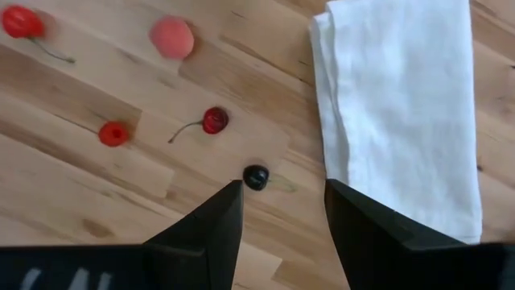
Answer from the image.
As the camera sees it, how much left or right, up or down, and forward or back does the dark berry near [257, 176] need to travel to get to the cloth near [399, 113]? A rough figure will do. right by 0.12 meters, then up by 0.06 meters, then back by 0.02 meters
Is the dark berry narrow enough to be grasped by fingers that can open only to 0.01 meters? no
